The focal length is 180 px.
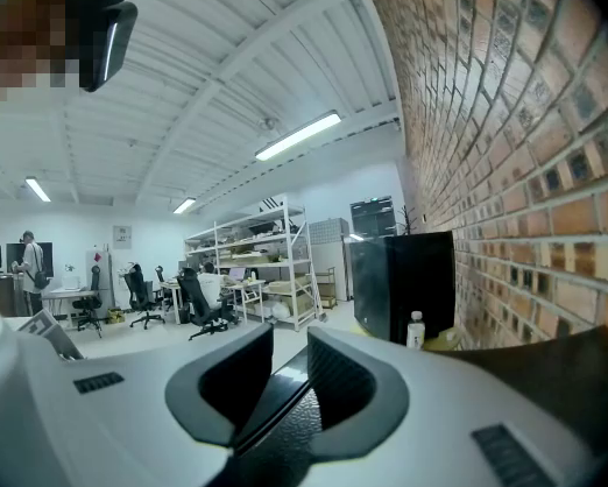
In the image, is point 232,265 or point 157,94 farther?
point 232,265

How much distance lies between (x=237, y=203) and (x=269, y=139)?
1853 millimetres

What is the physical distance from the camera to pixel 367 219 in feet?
11.97

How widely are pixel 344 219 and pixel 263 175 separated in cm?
198.3

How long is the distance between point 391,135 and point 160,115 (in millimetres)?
3126

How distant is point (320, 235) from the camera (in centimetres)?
389.5

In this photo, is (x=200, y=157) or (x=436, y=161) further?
(x=200, y=157)

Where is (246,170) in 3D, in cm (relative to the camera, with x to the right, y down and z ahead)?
(-115.8, -149.2, 328.3)

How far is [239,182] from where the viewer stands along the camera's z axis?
3402mm

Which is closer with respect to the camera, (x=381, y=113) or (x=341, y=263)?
(x=381, y=113)

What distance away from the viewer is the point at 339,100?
5.913 feet

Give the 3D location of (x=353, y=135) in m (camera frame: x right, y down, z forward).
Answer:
(0.816, -1.702, 2.502)

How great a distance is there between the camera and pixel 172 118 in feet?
5.03

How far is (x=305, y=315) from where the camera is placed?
2.74m

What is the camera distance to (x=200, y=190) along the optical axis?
3916 millimetres

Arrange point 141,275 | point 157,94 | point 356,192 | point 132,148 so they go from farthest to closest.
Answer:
point 356,192 → point 141,275 → point 132,148 → point 157,94

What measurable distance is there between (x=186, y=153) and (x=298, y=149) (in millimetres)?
1894

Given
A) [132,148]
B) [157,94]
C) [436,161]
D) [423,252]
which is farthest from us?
[132,148]

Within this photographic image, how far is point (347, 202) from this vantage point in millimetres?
3775

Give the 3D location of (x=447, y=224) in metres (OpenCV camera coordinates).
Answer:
(0.939, -0.118, 0.984)

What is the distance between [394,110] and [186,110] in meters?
2.51

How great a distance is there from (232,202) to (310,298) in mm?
2820

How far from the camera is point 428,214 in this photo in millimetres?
1676
